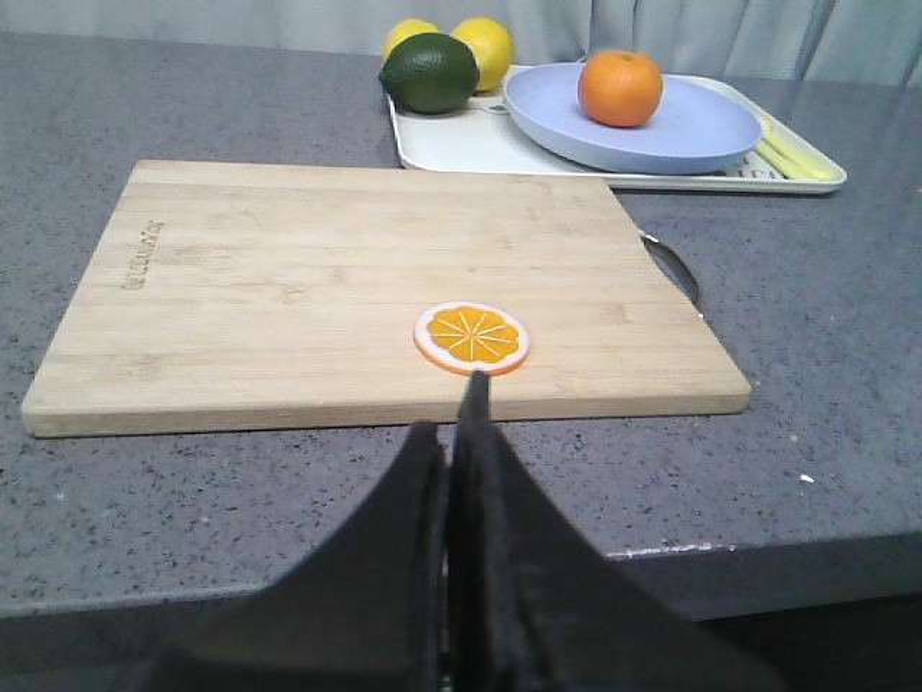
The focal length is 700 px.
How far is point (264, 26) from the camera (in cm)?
74.6
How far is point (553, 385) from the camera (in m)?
0.335
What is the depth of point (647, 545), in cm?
28.6
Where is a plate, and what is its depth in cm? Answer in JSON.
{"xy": [699, 133], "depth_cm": 65.2}
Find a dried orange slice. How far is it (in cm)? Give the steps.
Pixel: (466, 338)
Edges: (414, 338), (527, 338)
Span in pixels = 527 - 414 = 113 px
Actual span: about 5.7 cm
Depth = focal length * actual span / span in pixels = 700 * 5.7 / 113 = 35.3 cm
